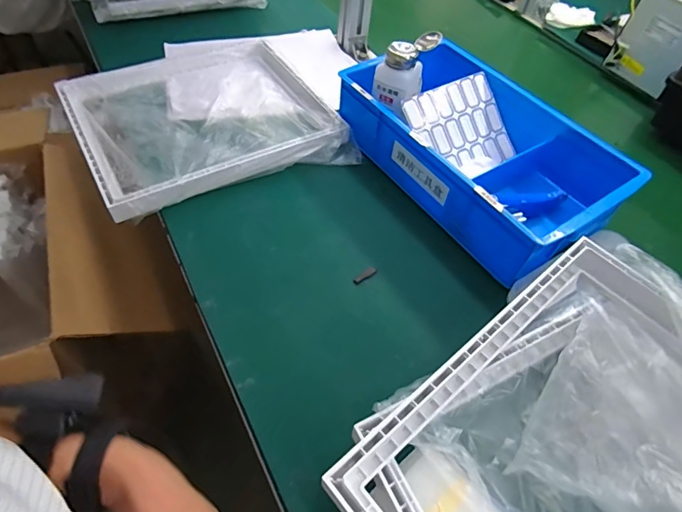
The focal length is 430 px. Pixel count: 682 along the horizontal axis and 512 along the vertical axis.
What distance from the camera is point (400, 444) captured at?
0.312 metres

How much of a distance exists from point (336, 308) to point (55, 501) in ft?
0.916

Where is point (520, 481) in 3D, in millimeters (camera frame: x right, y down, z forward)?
(137, 172, 332)

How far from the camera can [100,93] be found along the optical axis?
0.640m

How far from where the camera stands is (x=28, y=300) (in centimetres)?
72.6

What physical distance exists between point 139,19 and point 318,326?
0.702 metres

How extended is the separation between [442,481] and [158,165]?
0.473 meters

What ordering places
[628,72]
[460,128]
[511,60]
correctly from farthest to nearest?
[511,60] > [628,72] > [460,128]

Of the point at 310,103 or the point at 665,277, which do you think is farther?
the point at 310,103

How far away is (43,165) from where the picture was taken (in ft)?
2.385

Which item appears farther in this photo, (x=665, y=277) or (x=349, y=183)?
(x=349, y=183)

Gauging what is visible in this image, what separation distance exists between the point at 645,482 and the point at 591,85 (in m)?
0.761

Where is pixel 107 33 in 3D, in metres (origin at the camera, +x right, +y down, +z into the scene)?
(-0.442, -0.421, 0.820)

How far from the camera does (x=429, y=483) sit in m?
0.327

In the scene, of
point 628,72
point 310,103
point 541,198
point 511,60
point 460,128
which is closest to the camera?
point 541,198

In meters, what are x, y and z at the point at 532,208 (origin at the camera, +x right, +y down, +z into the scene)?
(0.230, -0.057, 0.521)

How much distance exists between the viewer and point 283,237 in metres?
0.508

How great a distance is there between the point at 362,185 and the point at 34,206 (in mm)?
599

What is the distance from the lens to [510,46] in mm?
987

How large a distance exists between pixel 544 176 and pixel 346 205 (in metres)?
0.269

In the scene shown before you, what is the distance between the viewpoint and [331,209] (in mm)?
538

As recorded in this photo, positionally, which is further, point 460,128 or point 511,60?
point 511,60

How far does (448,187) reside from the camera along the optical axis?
1.633ft
